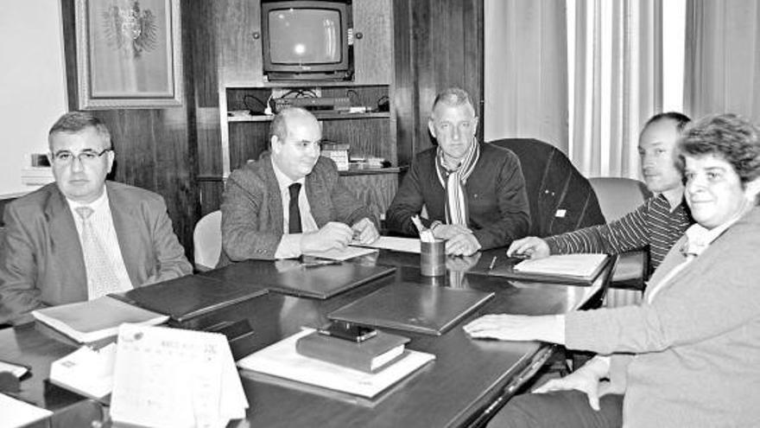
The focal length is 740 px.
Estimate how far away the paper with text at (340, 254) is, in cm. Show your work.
Edge pixels: (303, 256), (377, 250)
Real size ≈ 24.0 cm
Apparent size = √((377 − 303)² + (256 − 250)²) = 74 px
Depth = focal length × real size ÷ apparent size = 740 × 24.0 ÷ 74 = 240.0 cm
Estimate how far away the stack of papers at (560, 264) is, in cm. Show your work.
Edge pixels: (513, 266), (602, 266)
Real size ≈ 25.9 cm
Apparent size = 602 − 513 = 89 px
Depth = focal length × real size ÷ apparent size = 740 × 25.9 ÷ 89 = 215.3 cm
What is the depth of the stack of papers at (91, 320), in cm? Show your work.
Edge pixels: (32, 313), (168, 318)
Real size ≈ 30.6 cm
Apparent size = √((168 − 32)² + (318 − 313)²) = 136 px
Depth = focal length × real size ÷ apparent size = 740 × 30.6 ÷ 136 = 166.5 cm
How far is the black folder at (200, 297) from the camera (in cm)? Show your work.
Edge pixels: (114, 296), (268, 291)
Real size ≈ 38.6 cm
Apparent size = √((268 − 114)² + (296 − 291)²) = 154 px
Depth = focal length × real size ÷ apparent size = 740 × 38.6 ÷ 154 = 185.5 cm
